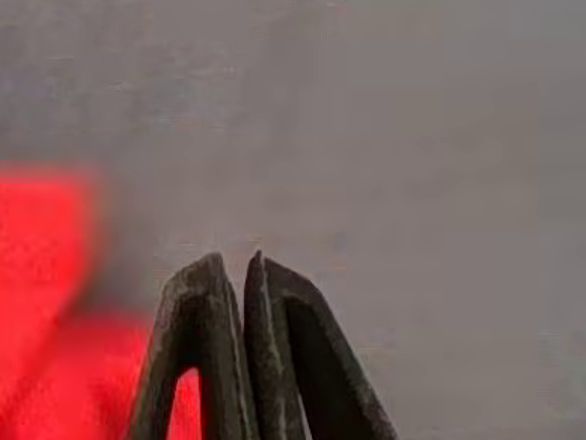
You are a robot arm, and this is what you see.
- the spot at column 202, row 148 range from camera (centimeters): 17.6
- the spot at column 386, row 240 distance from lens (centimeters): 17.7
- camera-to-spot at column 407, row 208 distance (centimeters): 17.8
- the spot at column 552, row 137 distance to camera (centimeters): 17.9
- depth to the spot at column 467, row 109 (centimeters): 17.8
